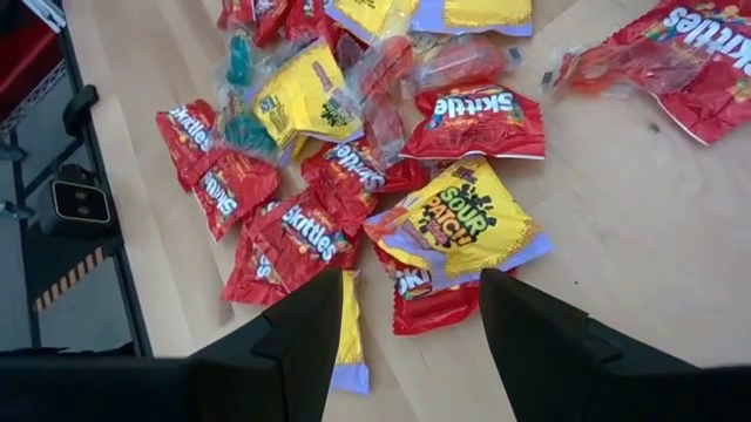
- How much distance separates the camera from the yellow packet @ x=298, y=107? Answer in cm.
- 27.2 cm
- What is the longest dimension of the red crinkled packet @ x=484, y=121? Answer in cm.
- 7.0 cm
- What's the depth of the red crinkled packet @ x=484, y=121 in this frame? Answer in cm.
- 22.2 cm
